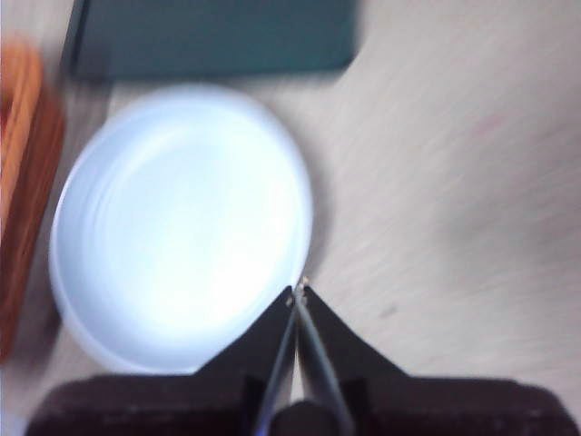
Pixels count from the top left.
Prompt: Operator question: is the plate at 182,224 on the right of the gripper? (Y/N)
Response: N

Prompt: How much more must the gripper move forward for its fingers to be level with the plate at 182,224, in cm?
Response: about 18 centimetres

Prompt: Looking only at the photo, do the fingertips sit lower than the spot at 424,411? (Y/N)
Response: N

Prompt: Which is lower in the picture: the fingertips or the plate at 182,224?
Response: the fingertips

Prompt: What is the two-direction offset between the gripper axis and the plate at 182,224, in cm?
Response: 9 centimetres left, then 4 centimetres down

